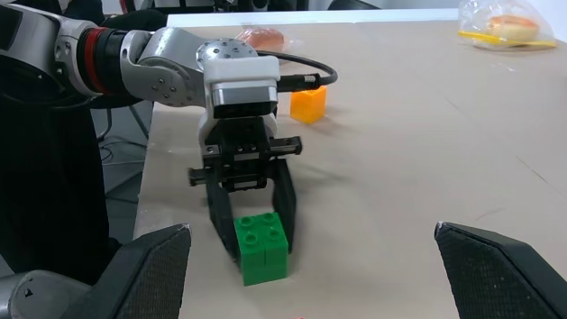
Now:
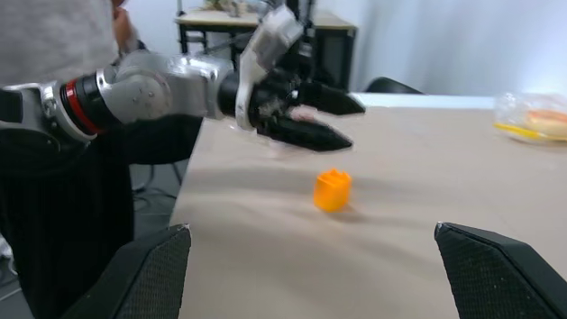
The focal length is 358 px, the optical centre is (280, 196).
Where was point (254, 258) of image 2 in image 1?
hidden
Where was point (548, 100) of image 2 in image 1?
[510, 4]
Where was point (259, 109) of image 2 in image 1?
moved
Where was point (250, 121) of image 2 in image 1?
moved
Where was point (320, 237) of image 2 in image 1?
hidden
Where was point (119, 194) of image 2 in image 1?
[81, 138]
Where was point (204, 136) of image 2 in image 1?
hidden
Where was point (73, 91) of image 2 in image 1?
moved
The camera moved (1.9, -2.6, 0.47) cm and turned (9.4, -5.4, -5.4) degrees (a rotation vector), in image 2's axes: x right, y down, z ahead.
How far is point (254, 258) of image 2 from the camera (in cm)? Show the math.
Match in image 1: hidden, so can't triangulate
Depth by eye ≈ 33.4 cm
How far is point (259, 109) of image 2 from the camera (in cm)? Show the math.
Match in image 1: it moved, so can't triangulate
Depth by eye ≈ 32.8 cm
